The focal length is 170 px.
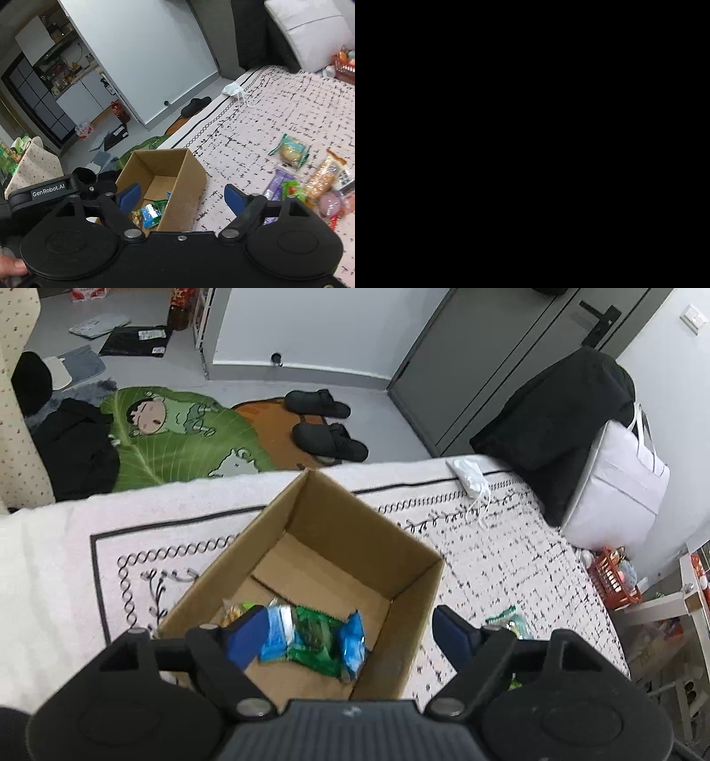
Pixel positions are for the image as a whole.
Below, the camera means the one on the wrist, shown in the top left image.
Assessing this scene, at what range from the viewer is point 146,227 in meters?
0.304

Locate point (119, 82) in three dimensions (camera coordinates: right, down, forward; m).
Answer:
(-0.486, -0.497, 1.160)

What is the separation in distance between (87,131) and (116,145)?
3.010 ft

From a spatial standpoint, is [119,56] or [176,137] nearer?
[176,137]

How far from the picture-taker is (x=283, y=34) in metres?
0.363

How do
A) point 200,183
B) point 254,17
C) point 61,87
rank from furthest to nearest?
point 61,87 > point 254,17 > point 200,183

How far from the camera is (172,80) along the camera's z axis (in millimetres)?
1375

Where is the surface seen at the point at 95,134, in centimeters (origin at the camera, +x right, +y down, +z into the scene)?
(-114.5, -14.2, 197.9)

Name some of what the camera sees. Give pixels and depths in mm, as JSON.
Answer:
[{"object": "patterned cloth", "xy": [277, 110], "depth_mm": 364}]

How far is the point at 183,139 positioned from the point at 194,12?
4.462ft

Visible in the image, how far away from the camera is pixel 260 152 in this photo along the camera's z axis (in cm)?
32.1

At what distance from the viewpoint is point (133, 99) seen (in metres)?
1.285

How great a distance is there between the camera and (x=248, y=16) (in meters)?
0.391

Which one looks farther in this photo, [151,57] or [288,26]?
[151,57]

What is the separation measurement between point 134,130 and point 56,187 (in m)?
1.537

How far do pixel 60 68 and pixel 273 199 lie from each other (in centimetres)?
302.0

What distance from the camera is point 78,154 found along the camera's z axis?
1.935 meters

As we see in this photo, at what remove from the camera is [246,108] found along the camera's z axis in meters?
0.423
